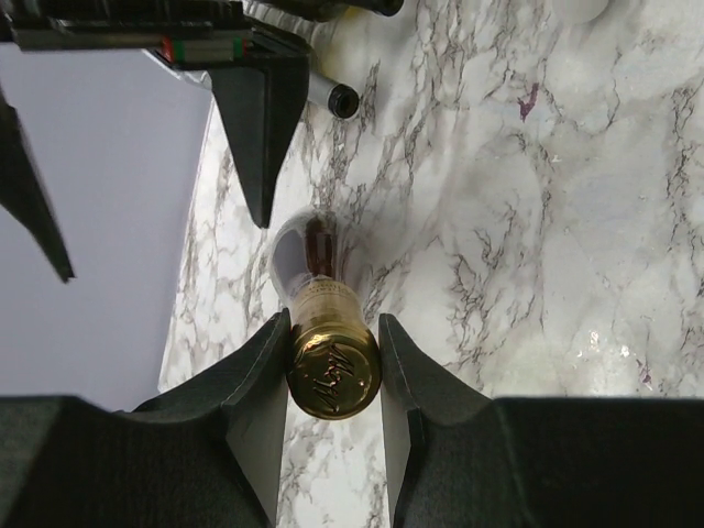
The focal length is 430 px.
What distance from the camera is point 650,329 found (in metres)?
0.264

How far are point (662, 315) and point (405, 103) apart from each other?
271 mm

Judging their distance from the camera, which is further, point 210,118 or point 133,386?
point 133,386

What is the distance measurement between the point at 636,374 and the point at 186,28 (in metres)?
0.305

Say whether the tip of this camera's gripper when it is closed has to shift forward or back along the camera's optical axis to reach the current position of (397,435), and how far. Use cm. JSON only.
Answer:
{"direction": "back", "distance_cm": 6.1}

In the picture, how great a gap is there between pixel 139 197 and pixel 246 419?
0.657 meters

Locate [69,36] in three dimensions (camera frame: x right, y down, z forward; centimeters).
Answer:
(-9.3, -7.6, 13.9)

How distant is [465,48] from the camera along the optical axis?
361 millimetres

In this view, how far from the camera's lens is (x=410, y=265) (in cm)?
39.0

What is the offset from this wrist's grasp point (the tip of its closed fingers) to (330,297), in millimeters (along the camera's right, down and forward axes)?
(-3, -8, 14)

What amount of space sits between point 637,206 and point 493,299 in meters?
0.115

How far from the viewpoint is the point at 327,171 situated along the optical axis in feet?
1.549

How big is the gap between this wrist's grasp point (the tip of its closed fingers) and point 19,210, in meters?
0.121

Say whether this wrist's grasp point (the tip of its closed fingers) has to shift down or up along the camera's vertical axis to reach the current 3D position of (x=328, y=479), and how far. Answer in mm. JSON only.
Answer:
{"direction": "down", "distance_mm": 201}

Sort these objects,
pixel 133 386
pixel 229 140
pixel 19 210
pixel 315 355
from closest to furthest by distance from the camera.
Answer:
pixel 315 355
pixel 19 210
pixel 229 140
pixel 133 386

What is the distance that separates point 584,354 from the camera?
28.9cm

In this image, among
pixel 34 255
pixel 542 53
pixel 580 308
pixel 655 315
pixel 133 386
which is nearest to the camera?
pixel 655 315

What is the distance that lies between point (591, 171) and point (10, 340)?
716mm

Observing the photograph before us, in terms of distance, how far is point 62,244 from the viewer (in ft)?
0.557

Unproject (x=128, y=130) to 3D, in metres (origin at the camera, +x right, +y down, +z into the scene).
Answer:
(-0.325, -0.198, 0.610)

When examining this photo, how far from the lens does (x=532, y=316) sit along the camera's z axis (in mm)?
313

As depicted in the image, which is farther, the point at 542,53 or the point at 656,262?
the point at 542,53

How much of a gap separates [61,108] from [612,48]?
0.613 metres

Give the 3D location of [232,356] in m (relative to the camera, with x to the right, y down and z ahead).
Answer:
(-0.029, 0.021, 0.103)

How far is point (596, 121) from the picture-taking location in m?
0.290

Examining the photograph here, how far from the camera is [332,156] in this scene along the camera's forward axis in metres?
0.466

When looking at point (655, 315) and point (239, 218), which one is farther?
point (239, 218)
